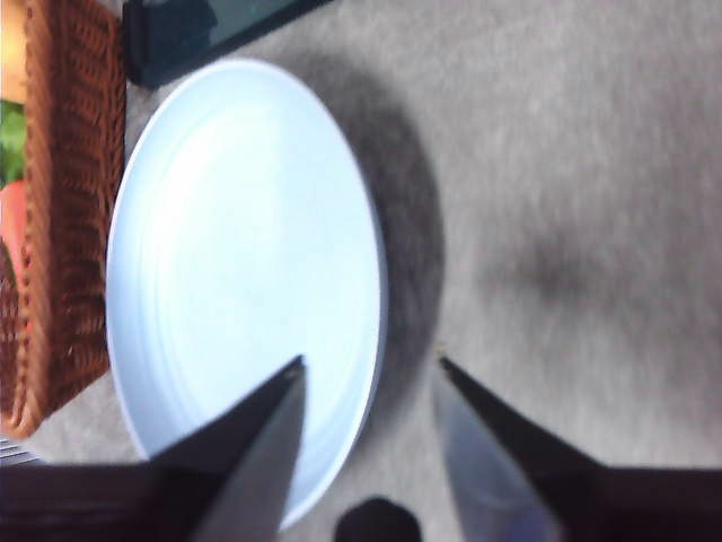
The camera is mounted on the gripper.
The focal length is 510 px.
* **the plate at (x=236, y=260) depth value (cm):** 25.2
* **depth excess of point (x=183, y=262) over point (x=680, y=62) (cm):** 14.5
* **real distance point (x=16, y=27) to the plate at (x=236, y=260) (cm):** 20.2
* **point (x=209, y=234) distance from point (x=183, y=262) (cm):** 2.7
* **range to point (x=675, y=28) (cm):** 13.6
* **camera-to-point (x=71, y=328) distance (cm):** 28.2
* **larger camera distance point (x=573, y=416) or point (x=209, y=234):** point (x=209, y=234)
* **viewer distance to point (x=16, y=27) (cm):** 29.7
